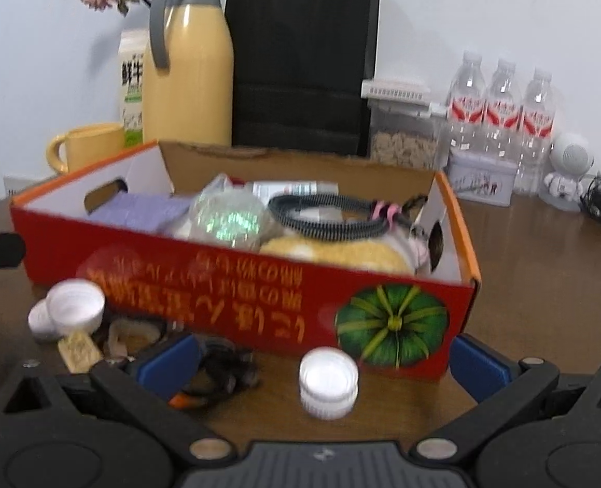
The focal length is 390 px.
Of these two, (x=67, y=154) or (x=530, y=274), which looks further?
(x=67, y=154)

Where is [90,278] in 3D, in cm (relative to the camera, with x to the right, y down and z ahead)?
(-14.5, 2.4, 23.7)

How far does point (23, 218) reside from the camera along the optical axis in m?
0.23

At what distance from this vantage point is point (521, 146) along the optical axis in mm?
548

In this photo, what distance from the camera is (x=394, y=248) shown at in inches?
9.57

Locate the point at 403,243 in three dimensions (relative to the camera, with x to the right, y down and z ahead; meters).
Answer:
(0.069, 0.000, 0.255)

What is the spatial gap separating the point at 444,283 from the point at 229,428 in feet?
0.42

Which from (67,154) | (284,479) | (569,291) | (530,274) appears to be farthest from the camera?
(67,154)

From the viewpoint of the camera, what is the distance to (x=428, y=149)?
1.744ft

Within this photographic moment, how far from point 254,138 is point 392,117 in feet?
0.75

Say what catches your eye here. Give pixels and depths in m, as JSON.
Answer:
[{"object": "single white cap", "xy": [327, 383], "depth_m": 0.180}]

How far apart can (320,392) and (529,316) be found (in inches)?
7.71

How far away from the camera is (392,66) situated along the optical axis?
612 millimetres

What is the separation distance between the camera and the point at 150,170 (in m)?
0.41

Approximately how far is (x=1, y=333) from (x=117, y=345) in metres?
0.10

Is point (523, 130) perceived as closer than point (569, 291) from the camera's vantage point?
No

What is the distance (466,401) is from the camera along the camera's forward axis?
0.19 m

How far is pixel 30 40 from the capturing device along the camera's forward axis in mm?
815
